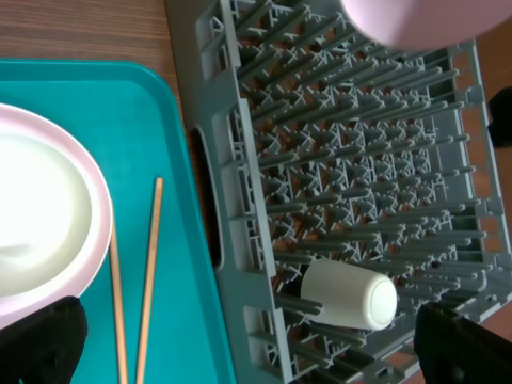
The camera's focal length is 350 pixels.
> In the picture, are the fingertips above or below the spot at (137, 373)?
Above
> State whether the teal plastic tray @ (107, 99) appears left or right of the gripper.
Left
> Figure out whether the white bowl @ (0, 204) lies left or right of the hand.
Left
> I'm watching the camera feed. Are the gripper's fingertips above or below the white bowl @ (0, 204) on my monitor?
Below
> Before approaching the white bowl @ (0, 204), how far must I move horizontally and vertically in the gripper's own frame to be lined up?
Left by 20.4 centimeters, then down by 6.0 centimeters
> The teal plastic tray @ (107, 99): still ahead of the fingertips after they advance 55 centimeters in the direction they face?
No
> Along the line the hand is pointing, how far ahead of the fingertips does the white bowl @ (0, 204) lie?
About 17.6 centimeters
